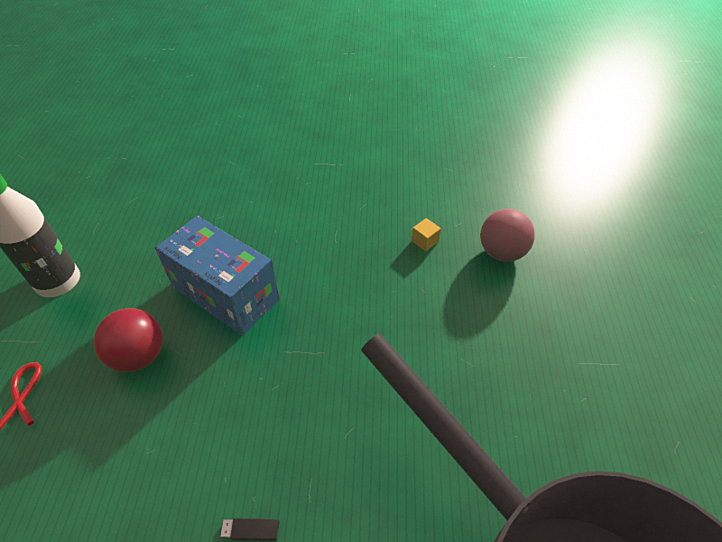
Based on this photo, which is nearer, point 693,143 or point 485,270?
point 485,270

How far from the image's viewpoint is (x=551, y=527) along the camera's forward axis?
18.80 inches

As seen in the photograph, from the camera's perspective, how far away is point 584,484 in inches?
16.24

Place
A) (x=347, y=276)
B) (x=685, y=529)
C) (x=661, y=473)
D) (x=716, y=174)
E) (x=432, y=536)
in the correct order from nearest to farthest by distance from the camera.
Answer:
(x=685, y=529) → (x=432, y=536) → (x=661, y=473) → (x=347, y=276) → (x=716, y=174)

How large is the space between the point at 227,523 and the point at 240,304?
8.48 inches

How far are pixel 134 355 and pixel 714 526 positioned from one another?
52.3 cm

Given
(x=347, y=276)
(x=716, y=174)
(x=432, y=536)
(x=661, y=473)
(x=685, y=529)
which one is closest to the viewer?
(x=685, y=529)

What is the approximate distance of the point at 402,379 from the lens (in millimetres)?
424

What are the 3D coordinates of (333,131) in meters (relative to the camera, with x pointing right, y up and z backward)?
(-0.045, 0.227, -0.856)

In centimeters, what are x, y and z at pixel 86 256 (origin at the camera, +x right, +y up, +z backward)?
(-35.9, 1.9, -68.8)

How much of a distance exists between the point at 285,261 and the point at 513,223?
288mm

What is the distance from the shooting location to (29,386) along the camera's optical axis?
22.18 inches

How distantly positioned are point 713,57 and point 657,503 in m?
0.944

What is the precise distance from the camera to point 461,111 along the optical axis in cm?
89.1

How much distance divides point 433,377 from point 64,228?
20.98 inches

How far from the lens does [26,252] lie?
23.00 inches

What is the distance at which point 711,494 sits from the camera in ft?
1.638

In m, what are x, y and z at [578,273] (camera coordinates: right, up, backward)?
(0.277, -0.003, -0.669)

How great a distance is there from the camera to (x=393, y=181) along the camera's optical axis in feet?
2.559

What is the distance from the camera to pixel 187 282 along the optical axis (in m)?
0.606

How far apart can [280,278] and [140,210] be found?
24.2 centimetres

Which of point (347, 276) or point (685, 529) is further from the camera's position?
point (347, 276)

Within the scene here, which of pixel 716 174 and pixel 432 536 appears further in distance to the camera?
pixel 716 174
